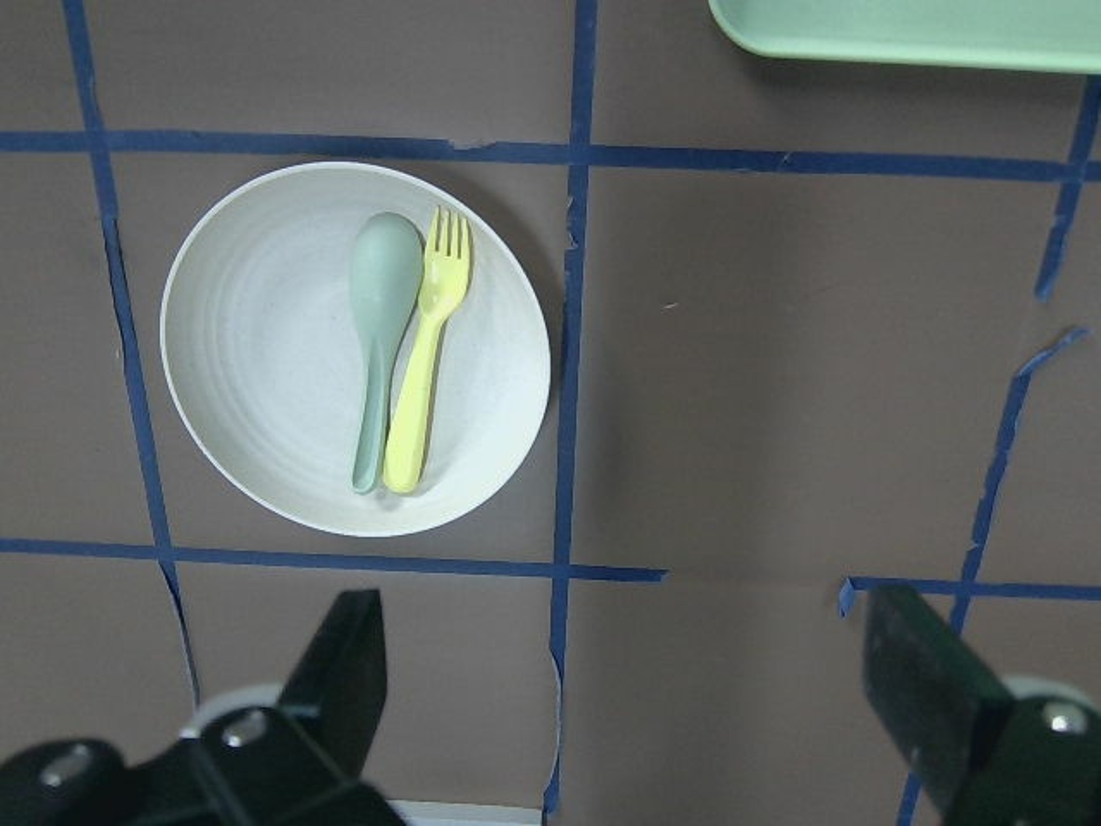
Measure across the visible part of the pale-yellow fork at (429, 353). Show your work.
True span ≈ 15.4 cm
Edges: (402, 494), (457, 214)
Span in the image = √((457 − 402)² + (494 − 214)²) = 285 px
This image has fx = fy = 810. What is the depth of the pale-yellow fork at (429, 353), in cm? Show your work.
Depth = focal length × true span ÷ span in the image = 810 × 15.4 ÷ 285 = 43.8 cm
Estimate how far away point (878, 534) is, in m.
0.460
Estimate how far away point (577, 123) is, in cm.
38.5
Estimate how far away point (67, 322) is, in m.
0.430
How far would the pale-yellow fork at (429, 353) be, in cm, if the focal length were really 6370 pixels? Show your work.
Depth = focal length × true span ÷ span in the image = 6370 × 15.4 ÷ 285 = 344.2 cm
